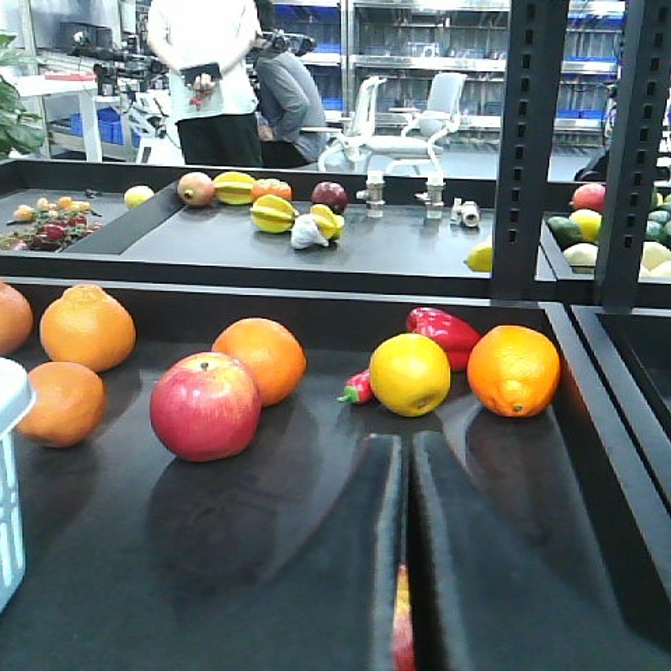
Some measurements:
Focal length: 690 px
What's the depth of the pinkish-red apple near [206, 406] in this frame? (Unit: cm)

58.7 cm

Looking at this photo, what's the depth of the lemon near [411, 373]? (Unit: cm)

67.6 cm

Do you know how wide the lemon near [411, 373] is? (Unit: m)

0.082 m

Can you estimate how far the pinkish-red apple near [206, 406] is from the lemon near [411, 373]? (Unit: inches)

7.8 in

